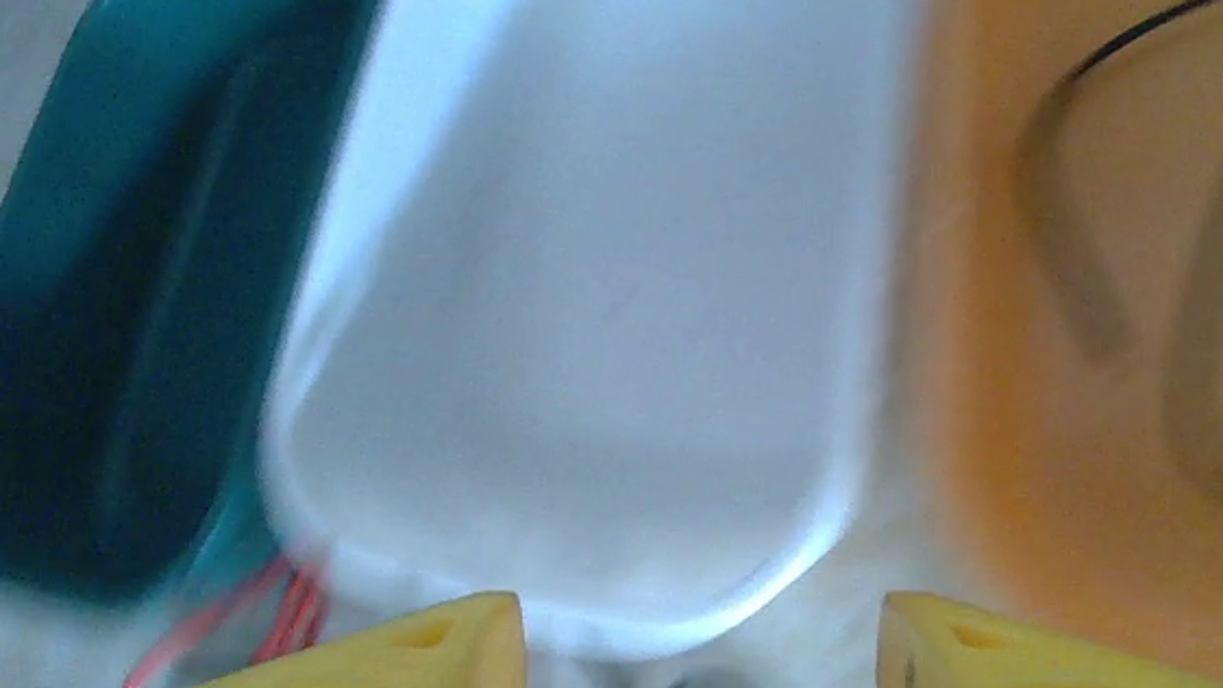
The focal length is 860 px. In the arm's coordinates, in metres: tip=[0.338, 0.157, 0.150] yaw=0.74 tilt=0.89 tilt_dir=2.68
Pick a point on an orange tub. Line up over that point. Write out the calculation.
Orange tub: pixel (1002, 44)
Going straight down, the gripper lands at: (921, 632)
Error right in the image ≈ 0.038 m
Error up in the image ≈ 0.159 m
Image right, in the arm's axes = (cos(yaw), sin(yaw)) = (cos(0.74), sin(0.74)) = (0.738, 0.674)
Image up, in the arm's axes = (-sin(yaw), cos(yaw)) = (-0.674, 0.738)
Move = error right × image right + error up × image up = 0.038 × (0.738, 0.674) + 0.159 × (-0.674, 0.738) = (-0.079, 0.143) m
Goal = tip + move = (0.338, 0.157) + (-0.079, 0.143) = (0.259, 0.300) m
Distance to move = √((-0.079)² + 0.143²) = 0.163 m
Lined up before moving (within 0.02 m)? 0.163 ≥ 0.02, so no
